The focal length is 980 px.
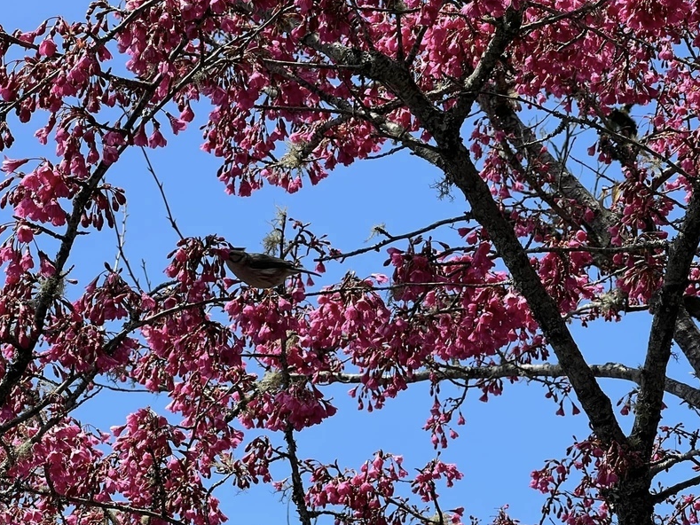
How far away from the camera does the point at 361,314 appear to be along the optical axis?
662 cm

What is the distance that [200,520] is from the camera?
7.28m

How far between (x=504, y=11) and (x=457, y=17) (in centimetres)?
121

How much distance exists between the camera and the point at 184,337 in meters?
6.28

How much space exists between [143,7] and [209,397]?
11.0 ft

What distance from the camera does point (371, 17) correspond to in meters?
8.54

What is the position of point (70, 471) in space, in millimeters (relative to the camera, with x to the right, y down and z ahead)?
(-2084, 1557, 7310)

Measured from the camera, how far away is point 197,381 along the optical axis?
737 centimetres

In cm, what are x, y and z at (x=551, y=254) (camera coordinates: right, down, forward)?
(156, -6, 758)

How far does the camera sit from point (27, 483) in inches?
265

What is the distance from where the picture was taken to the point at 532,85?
7.77m

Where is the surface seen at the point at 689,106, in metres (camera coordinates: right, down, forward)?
(3.54, -1.62, 10.13)

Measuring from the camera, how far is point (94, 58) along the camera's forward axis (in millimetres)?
5179

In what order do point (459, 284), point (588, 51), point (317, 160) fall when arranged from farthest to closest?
point (317, 160), point (588, 51), point (459, 284)

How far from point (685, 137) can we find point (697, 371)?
2425 mm

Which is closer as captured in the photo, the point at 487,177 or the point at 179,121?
the point at 179,121

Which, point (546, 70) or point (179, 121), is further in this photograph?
point (546, 70)

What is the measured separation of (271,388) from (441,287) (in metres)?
1.43

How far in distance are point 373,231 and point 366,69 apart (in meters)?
1.14

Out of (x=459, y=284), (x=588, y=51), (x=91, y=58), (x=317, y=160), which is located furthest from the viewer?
(x=317, y=160)

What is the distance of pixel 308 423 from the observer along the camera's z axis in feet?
21.5

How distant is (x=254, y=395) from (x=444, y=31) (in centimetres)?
306
